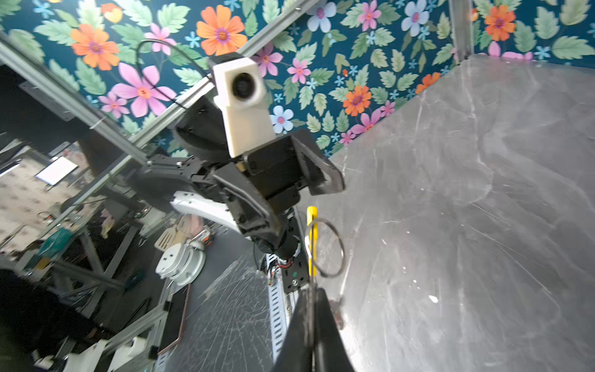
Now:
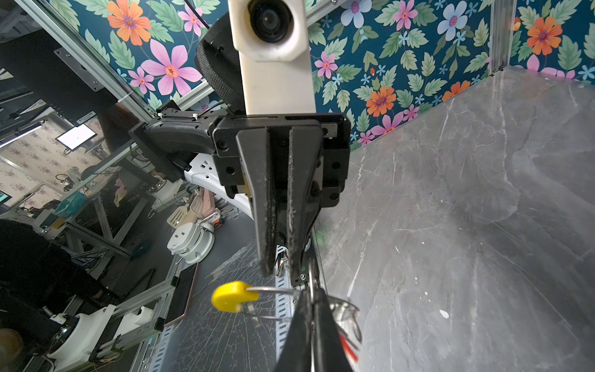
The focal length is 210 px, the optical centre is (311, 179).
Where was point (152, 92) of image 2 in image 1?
[125, 115]
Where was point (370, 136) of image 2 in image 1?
[351, 135]
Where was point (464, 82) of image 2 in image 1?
[434, 74]
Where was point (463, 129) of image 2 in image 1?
[437, 118]
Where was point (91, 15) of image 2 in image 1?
[54, 45]
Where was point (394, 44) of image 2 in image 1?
[362, 45]
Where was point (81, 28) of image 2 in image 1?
[46, 59]
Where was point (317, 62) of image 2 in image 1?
[290, 70]
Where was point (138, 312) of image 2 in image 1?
[131, 344]
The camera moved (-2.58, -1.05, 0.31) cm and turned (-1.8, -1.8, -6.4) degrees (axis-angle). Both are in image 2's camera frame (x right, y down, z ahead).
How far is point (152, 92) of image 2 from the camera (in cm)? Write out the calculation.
In image 1: (125, 115)
Lens distortion: small
With the camera's turn undone = (125, 115) rotated by (1.8, 1.8, 6.4) degrees = (143, 90)
Shift in x = 143 − 152 = -9 px, too small to triangulate
Depth ≈ 58.9 cm
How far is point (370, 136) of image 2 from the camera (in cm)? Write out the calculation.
In image 1: (351, 135)
Lens distortion: small
With the camera's turn undone = (351, 135) rotated by (1.8, 1.8, 6.4) degrees = (363, 133)
Shift in x = 363 − 370 = -7 px, too small to triangulate
Depth ≈ 78.6 cm
